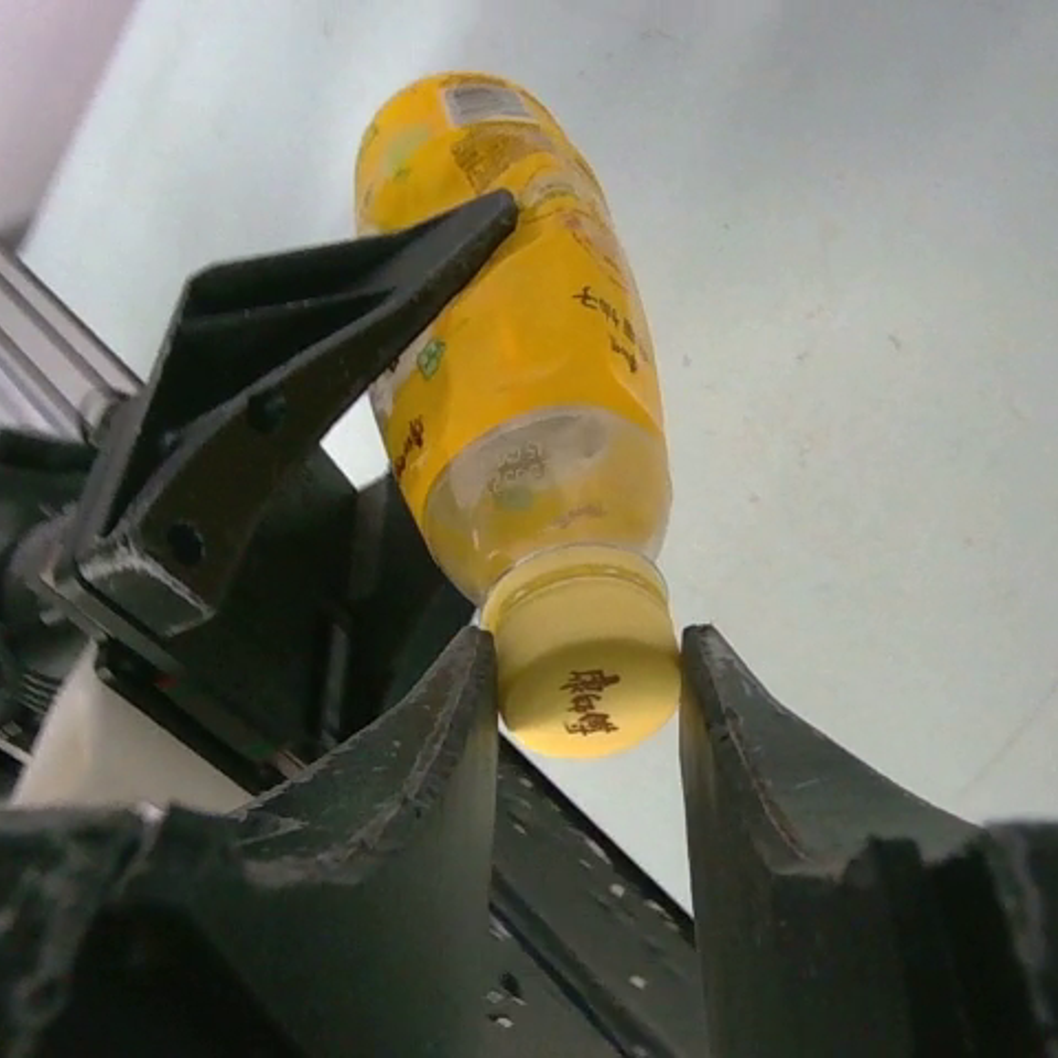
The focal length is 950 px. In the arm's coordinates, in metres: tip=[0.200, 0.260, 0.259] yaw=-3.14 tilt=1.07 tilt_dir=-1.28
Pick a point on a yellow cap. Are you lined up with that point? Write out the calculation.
Yellow cap: at (576, 611)
Spot straight below the gripper: (589, 644)
Gap right in the image ≈ 0.005 m
Gap up in the image ≈ 0.004 m
Image right, in the arm's axes = (cos(yaw), sin(yaw)) = (cos(-3.14), sin(-3.14)) = (-1.000, -0.002)
Image up, in the arm's axes = (-sin(yaw), cos(yaw)) = (0.002, -1.000)
Move = gap right · image right + gap up · image up = 0.005 · (-1.000, -0.002) + 0.004 · (0.002, -1.000) = (-0.005, -0.004) m
New position = tip + move = (0.200, 0.260) + (-0.005, -0.004) = (0.195, 0.256) m
Distance to move = √((-0.005)² + (-0.004)²) = 0.006 m
Lined up (within 0.02 m)? 0.006 < 0.02, so yes
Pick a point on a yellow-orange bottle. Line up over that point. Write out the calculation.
Yellow-orange bottle: at (519, 406)
Spot straight below the gripper: (589, 644)
Gap right in the image ≈ -0.021 m
Gap up in the image ≈ 0.043 m
Image right, in the arm's axes = (cos(yaw), sin(yaw)) = (cos(-3.14), sin(-3.14)) = (-1.000, -0.002)
Image up, in the arm's axes = (-sin(yaw), cos(yaw)) = (0.002, -1.000)
Move = gap right · image right + gap up · image up = -0.021 · (-1.000, -0.002) + 0.043 · (0.002, -1.000) = (0.021, -0.043) m
New position = tip + move = (0.200, 0.260) + (0.021, -0.043) = (0.221, 0.217) m
Distance to move = √(0.021² + (-0.043)²) = 0.048 m
Lined up already (within 0.02 m)? 0.048 ≥ 0.02, so no
